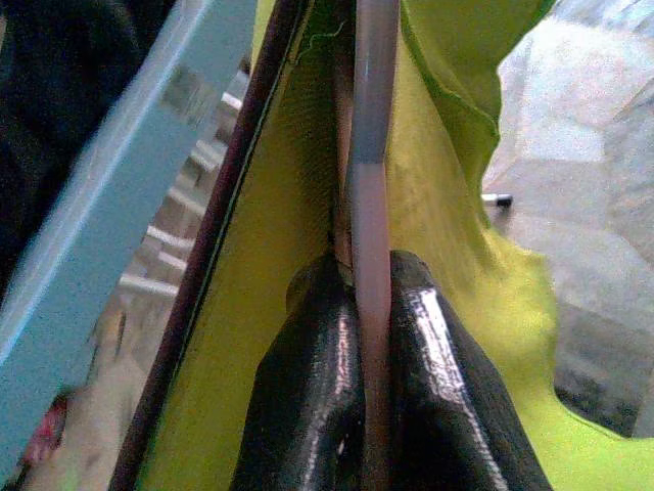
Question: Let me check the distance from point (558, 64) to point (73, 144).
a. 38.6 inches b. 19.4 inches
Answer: a.

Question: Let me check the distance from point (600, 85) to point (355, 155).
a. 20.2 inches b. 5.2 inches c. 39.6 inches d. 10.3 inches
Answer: c.

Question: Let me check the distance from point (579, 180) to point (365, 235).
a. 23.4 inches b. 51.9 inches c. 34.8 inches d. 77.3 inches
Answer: c.

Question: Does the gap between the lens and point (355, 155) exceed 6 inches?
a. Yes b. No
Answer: b.

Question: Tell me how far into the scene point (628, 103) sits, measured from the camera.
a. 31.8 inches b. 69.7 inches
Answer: a.

